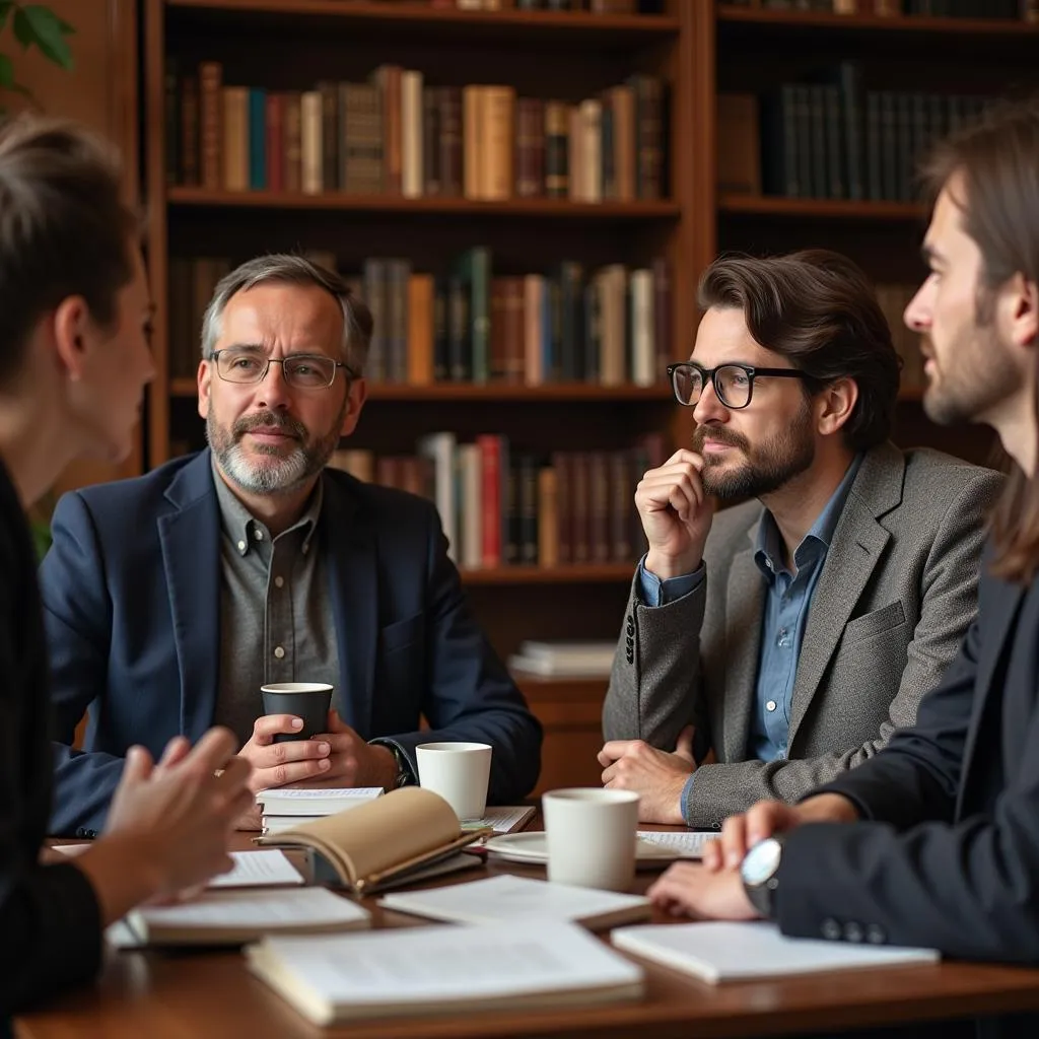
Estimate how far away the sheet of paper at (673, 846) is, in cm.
168.9
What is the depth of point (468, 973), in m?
1.092
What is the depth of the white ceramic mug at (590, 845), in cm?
142.6
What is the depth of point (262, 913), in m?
1.259
